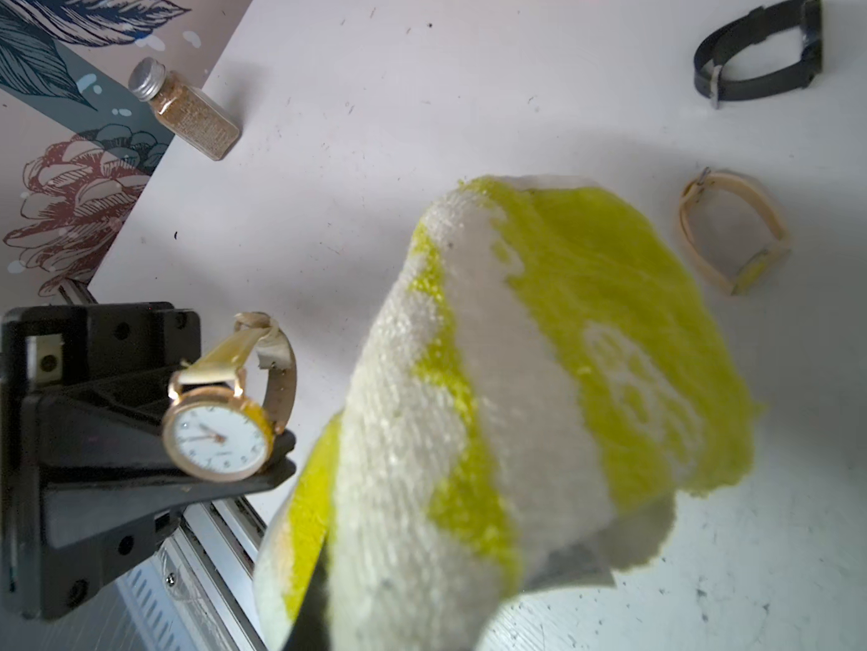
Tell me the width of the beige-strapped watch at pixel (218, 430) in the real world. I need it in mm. 31 mm
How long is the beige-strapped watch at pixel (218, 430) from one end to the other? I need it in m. 0.059 m
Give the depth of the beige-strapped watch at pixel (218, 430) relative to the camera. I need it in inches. 4.7 in
